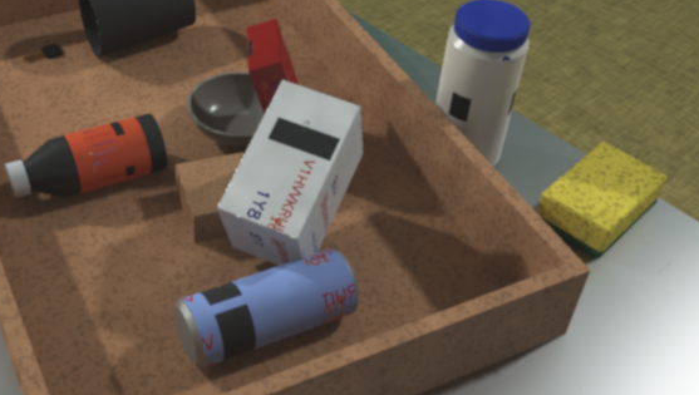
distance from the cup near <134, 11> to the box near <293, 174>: 33.3 centimetres.
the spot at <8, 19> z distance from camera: 99.1 centimetres.
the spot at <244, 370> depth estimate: 69.9 centimetres.
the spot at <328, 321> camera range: 71.9 centimetres.
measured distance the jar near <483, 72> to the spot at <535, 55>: 135.5 centimetres.
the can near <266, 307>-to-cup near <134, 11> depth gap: 25.1 centimetres.
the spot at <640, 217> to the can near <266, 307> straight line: 37.0 centimetres.
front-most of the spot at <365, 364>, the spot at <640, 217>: The spot at <365, 364>.
